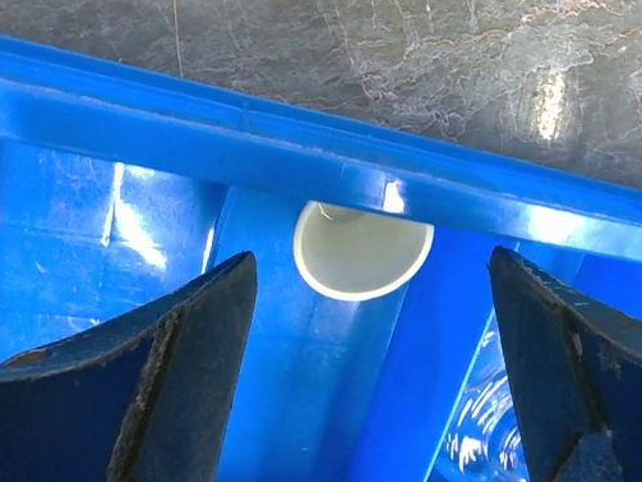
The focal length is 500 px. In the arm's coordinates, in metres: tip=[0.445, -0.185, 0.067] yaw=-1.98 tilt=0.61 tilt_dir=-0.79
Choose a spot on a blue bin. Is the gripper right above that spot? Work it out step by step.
Blue bin: at (112, 178)
Where the gripper would land: (355, 234)
Offset right in the image ≈ -0.079 m
Offset up in the image ≈ 0.018 m
Image right, in the arm's axes = (cos(yaw), sin(yaw)) = (cos(-1.98), sin(-1.98)) = (-0.398, -0.917)
Image up, in the arm's axes = (-sin(yaw), cos(yaw)) = (0.917, -0.398)
Move = offset right × image right + offset up × image up = -0.079 × (-0.398, -0.917) + 0.018 × (0.917, -0.398) = (0.048, 0.065) m
New position = tip + move = (0.445, -0.185) + (0.048, 0.065) = (0.493, -0.120) m
Distance to move = √(0.048² + 0.065²) = 0.081 m
Lined up (within 0.02 m)? 0.081 ≥ 0.02, so no
